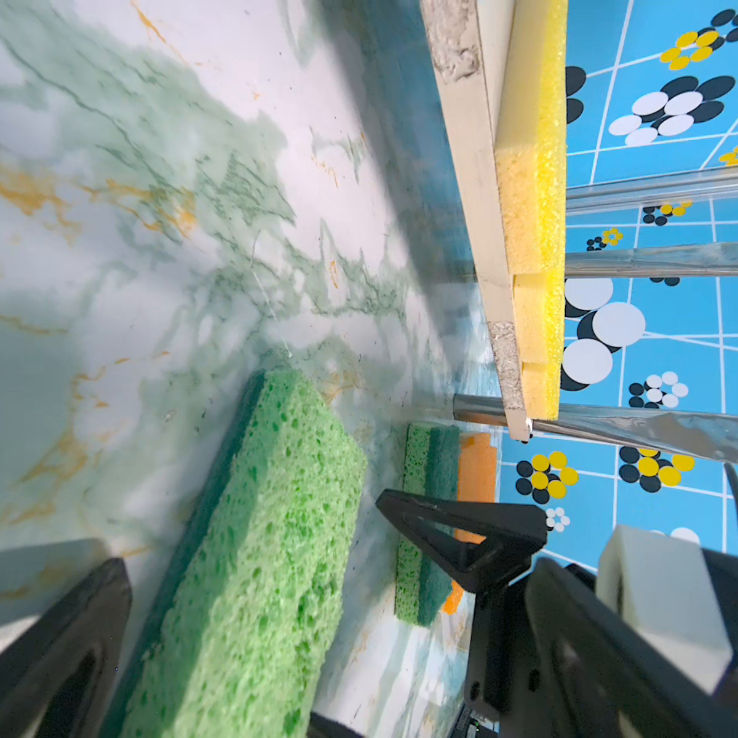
Q1. In a depth image where larger numbers mean farther from the camera, which would have the larger value, the yellow sponge at (531,124) or the green sponge at (232,662)?
A1. the yellow sponge

Q2. Viewed in portrait after a clockwise quarter-turn, does the green sponge at (232,662) lie toward the bottom or top?
A2. top

Q3. If a flash went off at the camera, which object would its light reach first, the green sponge at (232,662) or the yellow sponge at (531,124)?
A3. the green sponge

Q4. The gripper is over the green sponge at (232,662) and must go to the yellow sponge at (531,124). Which way across the image should it move, left or right?
A4. right

Q5. If the gripper swept sideways toward the yellow sponge at (531,124), which of its sides, right or left, would the gripper reach first, as seen from the camera?
A5. left

